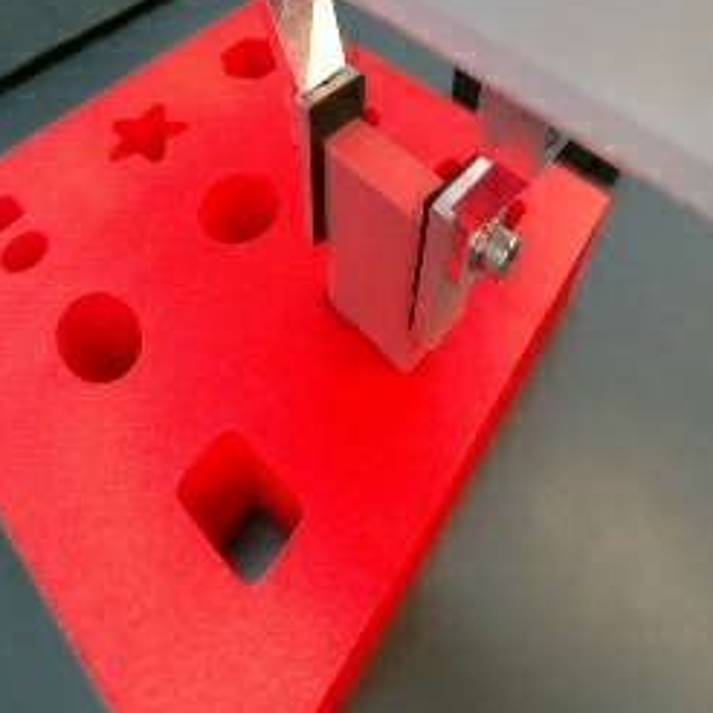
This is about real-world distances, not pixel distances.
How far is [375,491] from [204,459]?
56 millimetres

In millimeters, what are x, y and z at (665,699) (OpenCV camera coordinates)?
(108, 90, 159)

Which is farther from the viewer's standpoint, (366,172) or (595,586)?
(595,586)

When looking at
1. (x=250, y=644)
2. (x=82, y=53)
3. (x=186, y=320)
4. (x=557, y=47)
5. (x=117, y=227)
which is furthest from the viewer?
(x=82, y=53)

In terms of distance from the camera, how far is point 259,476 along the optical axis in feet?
0.52

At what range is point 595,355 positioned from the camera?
0.23 meters

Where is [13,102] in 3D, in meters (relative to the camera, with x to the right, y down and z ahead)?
(-0.241, -0.134, 0.313)

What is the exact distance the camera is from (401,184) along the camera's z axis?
124 mm

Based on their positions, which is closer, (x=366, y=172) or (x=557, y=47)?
(x=557, y=47)

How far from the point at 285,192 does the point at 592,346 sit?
0.16 m

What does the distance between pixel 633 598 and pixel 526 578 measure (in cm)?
4.1

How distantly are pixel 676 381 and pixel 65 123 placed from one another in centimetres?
31.5

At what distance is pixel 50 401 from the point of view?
151 mm

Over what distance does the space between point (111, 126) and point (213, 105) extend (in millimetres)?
50

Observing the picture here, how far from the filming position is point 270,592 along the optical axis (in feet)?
0.41

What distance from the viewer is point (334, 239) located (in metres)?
0.15

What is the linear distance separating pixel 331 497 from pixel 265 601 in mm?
29

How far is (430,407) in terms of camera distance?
0.503 ft

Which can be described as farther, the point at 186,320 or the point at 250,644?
the point at 186,320

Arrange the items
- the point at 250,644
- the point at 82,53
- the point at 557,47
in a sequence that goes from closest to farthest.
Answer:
1. the point at 557,47
2. the point at 250,644
3. the point at 82,53

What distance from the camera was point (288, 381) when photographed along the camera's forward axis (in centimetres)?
15.7

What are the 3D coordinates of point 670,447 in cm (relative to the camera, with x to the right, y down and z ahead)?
(14.1, 3.1, 20.3)

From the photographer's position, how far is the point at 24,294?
0.17m
